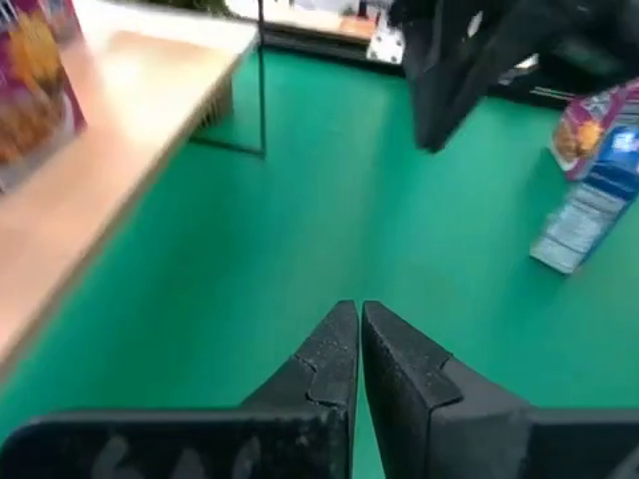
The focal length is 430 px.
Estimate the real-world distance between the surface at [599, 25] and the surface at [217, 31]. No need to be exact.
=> About 11 inches apart.
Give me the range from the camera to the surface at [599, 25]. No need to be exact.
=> I'd estimate 8 inches.
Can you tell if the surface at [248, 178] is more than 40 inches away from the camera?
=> no
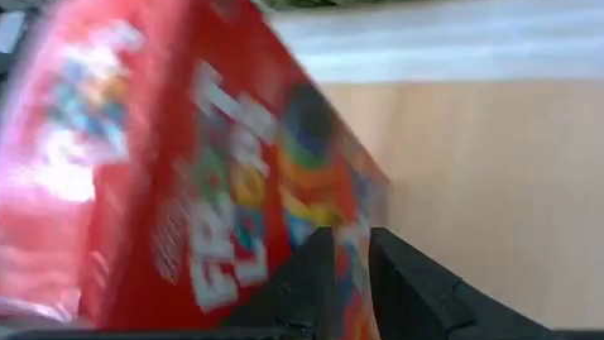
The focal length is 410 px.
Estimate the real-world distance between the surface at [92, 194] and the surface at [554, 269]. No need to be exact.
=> About 5 inches apart.
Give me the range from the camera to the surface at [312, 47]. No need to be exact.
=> I'd estimate 9 inches.
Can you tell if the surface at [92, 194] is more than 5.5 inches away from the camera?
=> no
